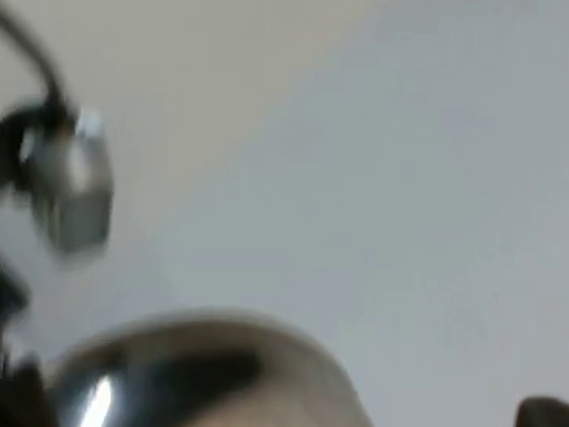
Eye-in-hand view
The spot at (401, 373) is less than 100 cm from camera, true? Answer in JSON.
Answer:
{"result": true}
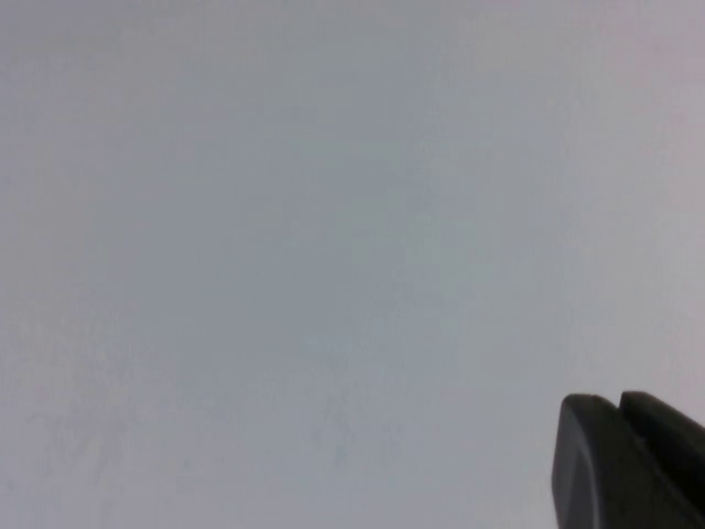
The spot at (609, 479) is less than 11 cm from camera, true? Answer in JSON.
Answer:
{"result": true}
